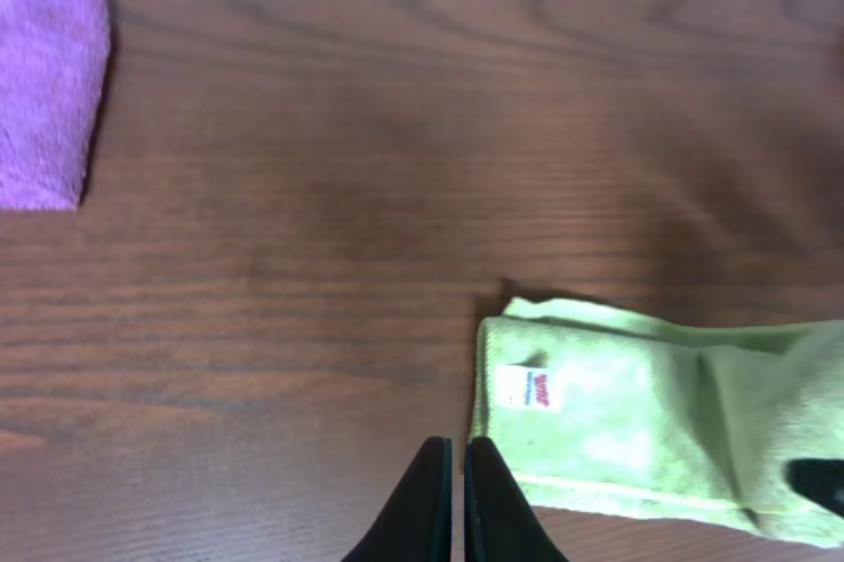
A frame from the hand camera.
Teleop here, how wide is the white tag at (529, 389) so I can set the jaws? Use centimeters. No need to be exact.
~2 centimeters.

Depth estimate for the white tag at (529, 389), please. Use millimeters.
~264 millimeters.

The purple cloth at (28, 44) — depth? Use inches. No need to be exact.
~10 inches.

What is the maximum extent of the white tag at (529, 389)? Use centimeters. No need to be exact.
~4 centimeters.

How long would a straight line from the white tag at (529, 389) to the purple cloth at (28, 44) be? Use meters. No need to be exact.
~0.30 meters.

